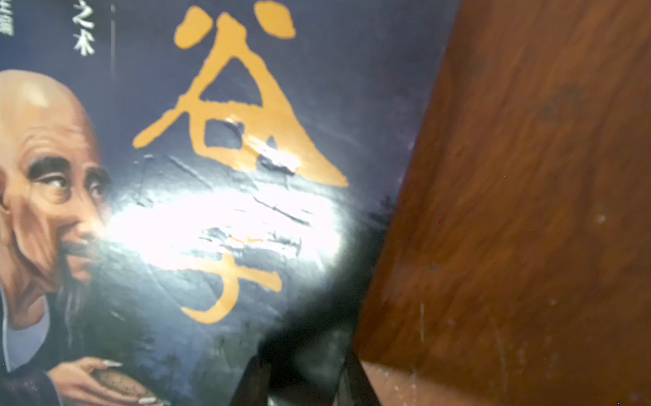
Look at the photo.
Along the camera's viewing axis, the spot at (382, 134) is 7.6cm out.
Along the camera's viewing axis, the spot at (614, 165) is 7.1cm out.
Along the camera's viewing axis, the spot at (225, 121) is 8.0cm out.
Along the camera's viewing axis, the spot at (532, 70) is 6.8cm out.
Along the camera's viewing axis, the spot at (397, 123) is 7.4cm out.
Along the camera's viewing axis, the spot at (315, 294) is 9.3cm out.
